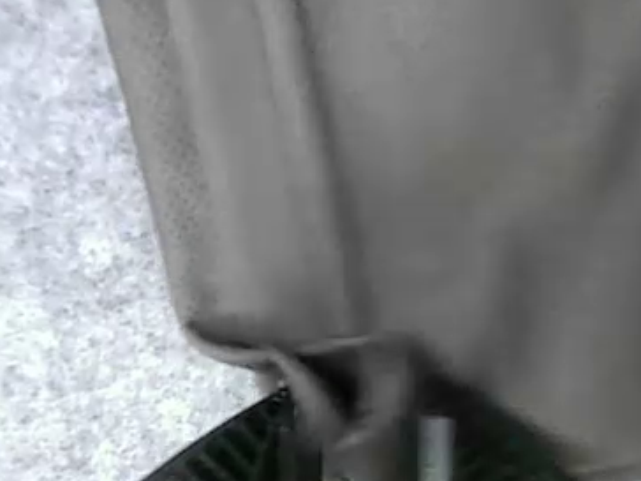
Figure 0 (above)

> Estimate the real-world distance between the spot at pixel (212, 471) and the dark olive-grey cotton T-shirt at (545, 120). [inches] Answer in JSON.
{"estimate_in": 2.6}
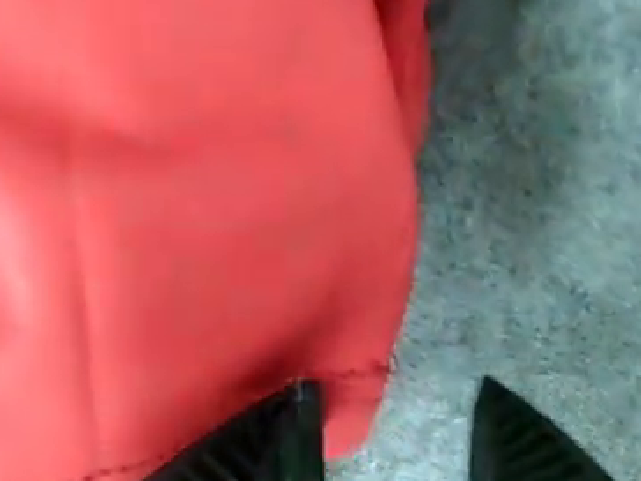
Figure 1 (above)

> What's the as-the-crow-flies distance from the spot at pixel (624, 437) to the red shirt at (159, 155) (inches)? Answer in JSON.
{"estimate_in": 4.0}
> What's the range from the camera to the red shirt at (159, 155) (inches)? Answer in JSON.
{"estimate_in": 4.6}
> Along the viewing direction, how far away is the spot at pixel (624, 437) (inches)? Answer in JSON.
{"estimate_in": 6.0}
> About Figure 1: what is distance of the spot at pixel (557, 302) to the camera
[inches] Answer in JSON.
{"estimate_in": 5.9}
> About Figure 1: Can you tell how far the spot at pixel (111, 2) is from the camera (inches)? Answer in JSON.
{"estimate_in": 4.4}
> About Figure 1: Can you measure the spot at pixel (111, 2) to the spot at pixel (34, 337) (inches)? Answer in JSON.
{"estimate_in": 1.9}
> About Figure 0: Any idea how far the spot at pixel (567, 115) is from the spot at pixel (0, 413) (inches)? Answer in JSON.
{"estimate_in": 4.0}
